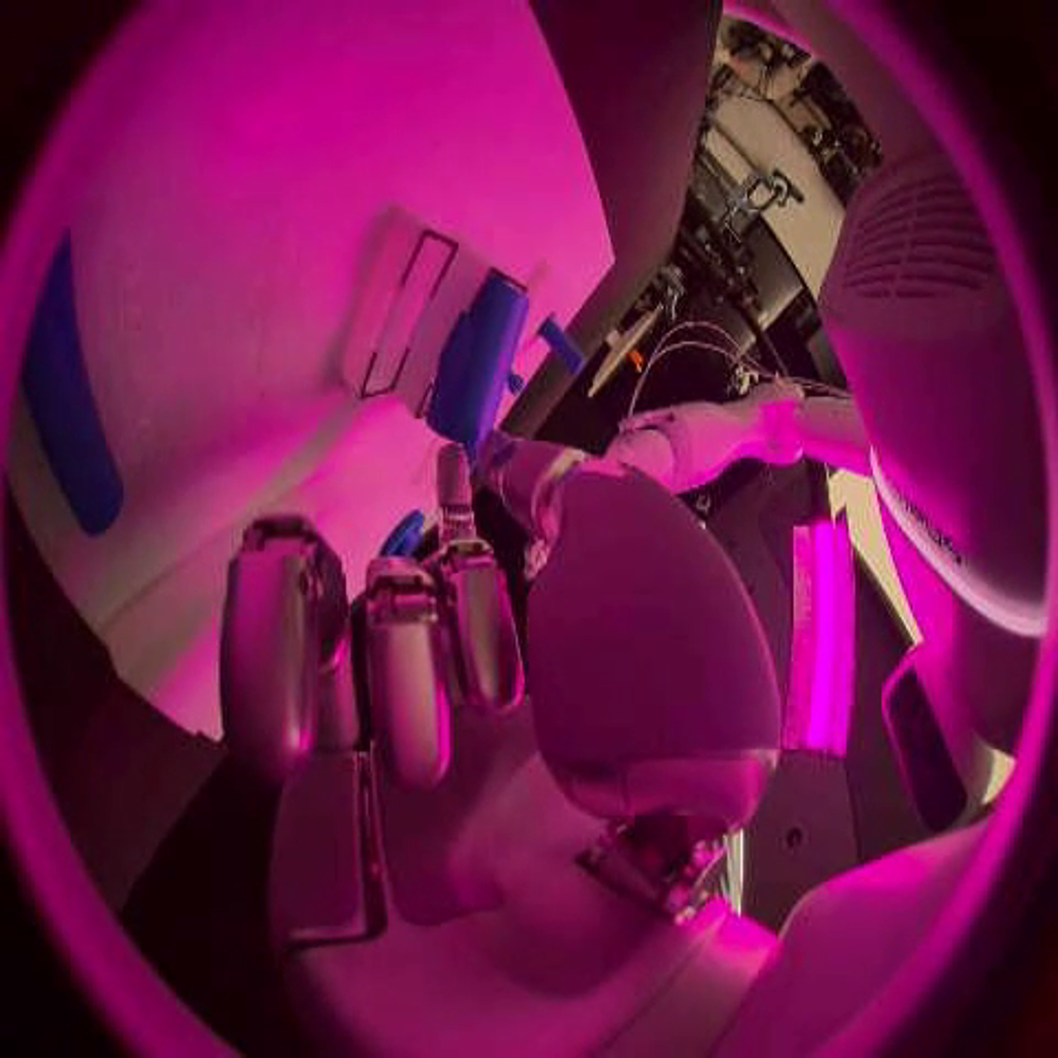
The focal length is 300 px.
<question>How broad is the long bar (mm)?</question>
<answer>31 millimeters</answer>
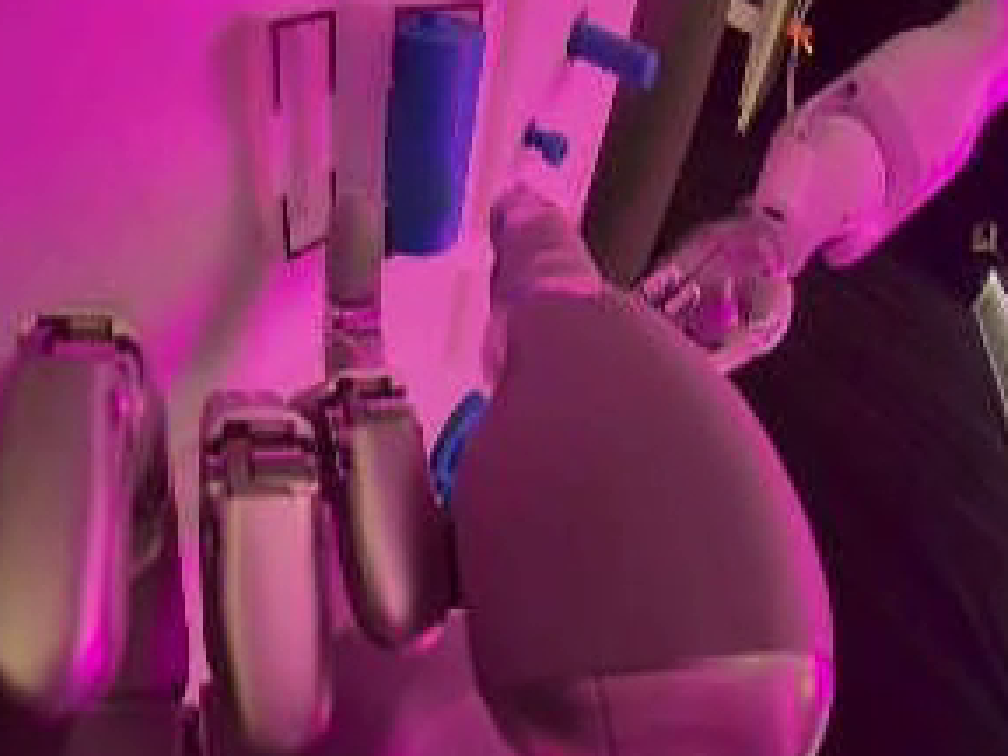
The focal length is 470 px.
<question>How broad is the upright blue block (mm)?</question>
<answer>25 millimeters</answer>
